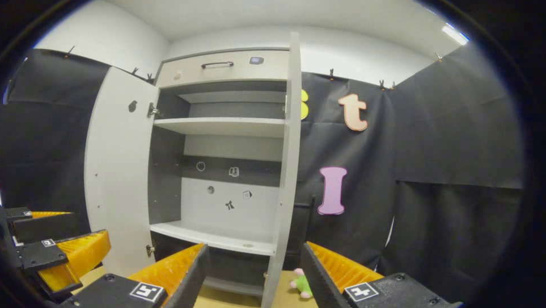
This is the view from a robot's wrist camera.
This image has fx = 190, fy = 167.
Query: distance camera the point at (237,258)
In centimetres, please. Reply in plain English.
Result: Looking through the camera, the point at (237,258) is about 64.5 cm away.
Query: how far is it the point at (303,49) to the point at (237,258)
In centimetres, please. Reply in plain English.
Result: Measured in 3D, the distance from the point at (303,49) to the point at (237,258) is 157.7 cm.
Query: please estimate depth for the point at (303,49)
In centimetres, please. Reply in plain English.
Result: The image puts the point at (303,49) at a depth of 118.1 cm.
Query: is the point at (236,57) closer than 27 cm to the camera
(yes/no)
Result: No
Query: How far is the point at (250,102) from where the picture was taken? In centimetres, please. Reply in plain English.
Result: From the viewpoint of this photo, the point at (250,102) is 78.6 cm away.
Query: What distance is the point at (401,159) from the camera at? In centimetres, please. Reply in plain English.
Result: The image puts the point at (401,159) at a depth of 92.1 cm.
Query: Estimate depth: the point at (373,119). In centimetres, please. Reply in plain English.
Result: The camera sees the point at (373,119) at a depth of 102.2 cm.
